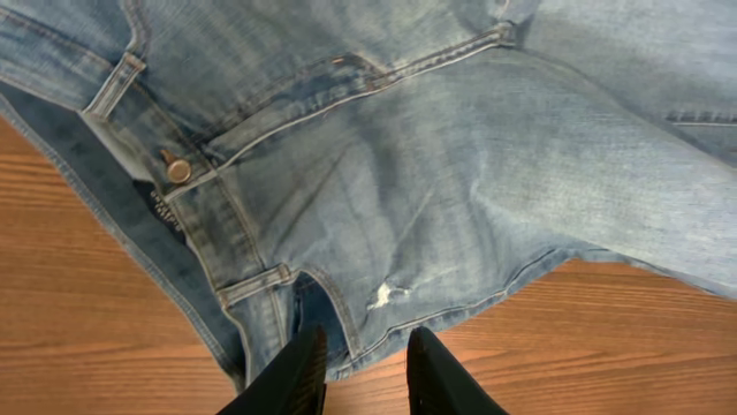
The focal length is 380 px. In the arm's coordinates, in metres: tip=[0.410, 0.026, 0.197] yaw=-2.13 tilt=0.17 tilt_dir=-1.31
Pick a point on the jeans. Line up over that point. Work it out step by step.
Jeans: at (347, 161)
Going straight down, the gripper lands at: (338, 166)
Offset right in the picture ≈ 0.007 m
Offset up in the picture ≈ 0.003 m
Picture right, in the arm's axes = (cos(yaw), sin(yaw)) = (cos(-2.13), sin(-2.13)) = (-0.531, -0.848)
Picture up, in the arm's axes = (-sin(yaw), cos(yaw)) = (0.848, -0.531)
Move = offset right * picture right + offset up * picture up = 0.007 * (-0.531, -0.848) + 0.003 * (0.848, -0.531) = (-0.001, -0.008) m
Target = tip + move = (0.410, 0.026) + (-0.001, -0.008) = (0.409, 0.018) m
Length of the move = sqrt((-0.001)^2 + (-0.008)^2) = 0.008 m
Lined up before the move (within 0.02 m)? 0.008 < 0.02, so yes
